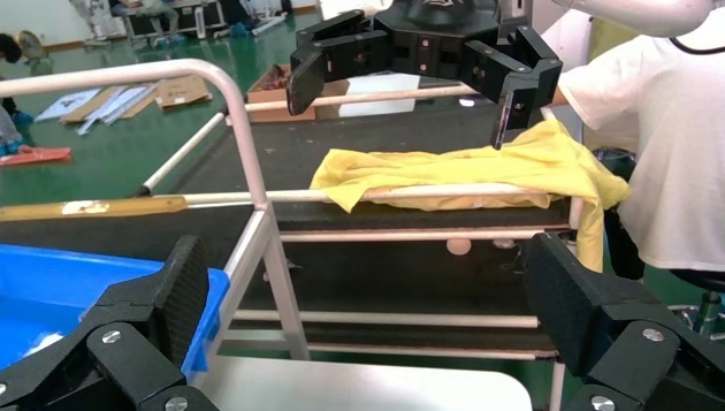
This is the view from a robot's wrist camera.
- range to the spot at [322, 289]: 1.54 m
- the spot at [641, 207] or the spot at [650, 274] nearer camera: the spot at [641, 207]
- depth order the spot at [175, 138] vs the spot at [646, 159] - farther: the spot at [175, 138]
